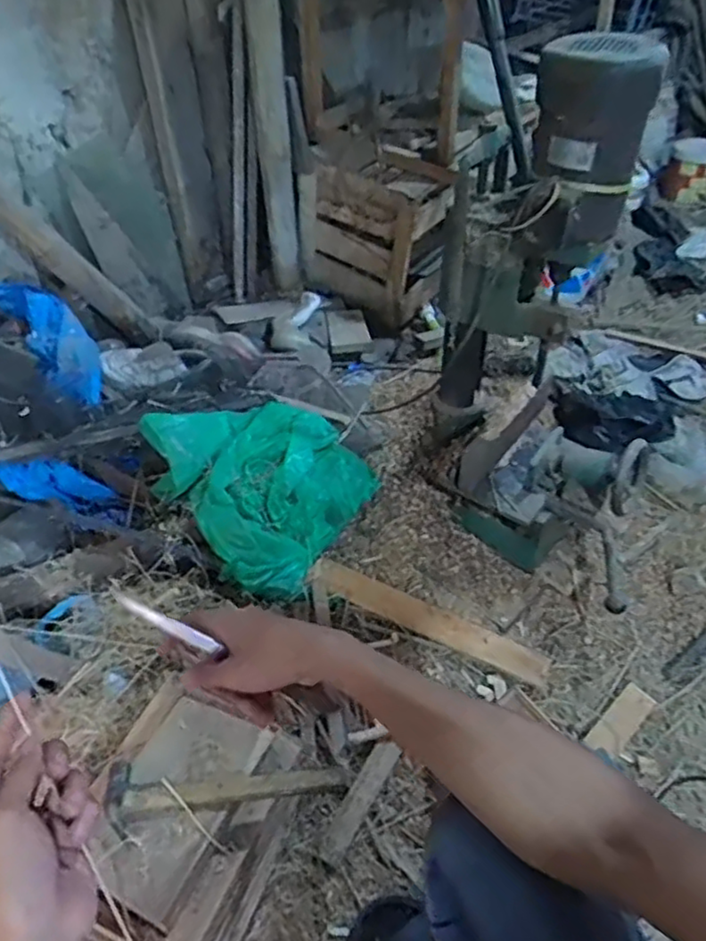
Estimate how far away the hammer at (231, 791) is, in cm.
70.9
